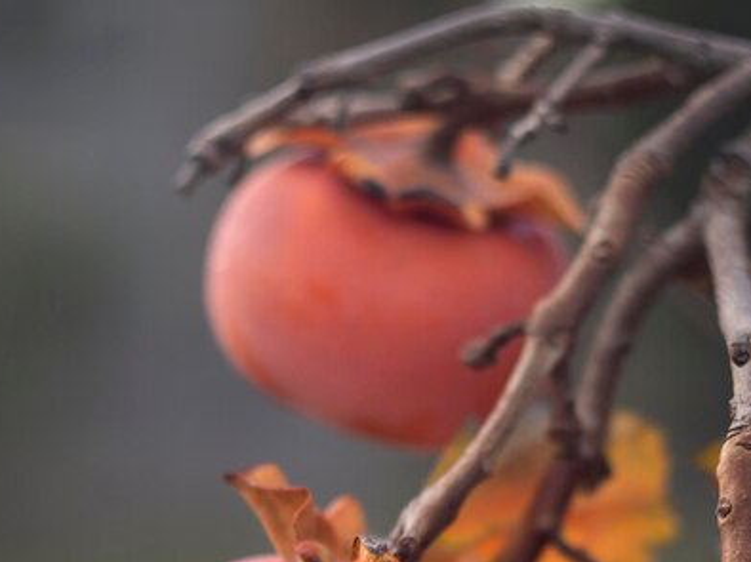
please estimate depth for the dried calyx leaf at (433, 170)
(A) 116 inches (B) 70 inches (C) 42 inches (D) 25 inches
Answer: (D)
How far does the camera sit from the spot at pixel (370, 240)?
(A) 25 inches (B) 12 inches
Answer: (A)
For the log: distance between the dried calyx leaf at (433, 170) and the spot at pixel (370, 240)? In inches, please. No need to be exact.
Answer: 1 inch
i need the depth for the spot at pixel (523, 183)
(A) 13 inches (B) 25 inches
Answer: (B)
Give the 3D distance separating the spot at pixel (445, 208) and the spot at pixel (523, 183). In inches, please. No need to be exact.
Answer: 1 inch
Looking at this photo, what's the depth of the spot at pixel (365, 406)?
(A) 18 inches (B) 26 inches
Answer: (B)
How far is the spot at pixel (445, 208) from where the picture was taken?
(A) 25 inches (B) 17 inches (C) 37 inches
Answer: (A)
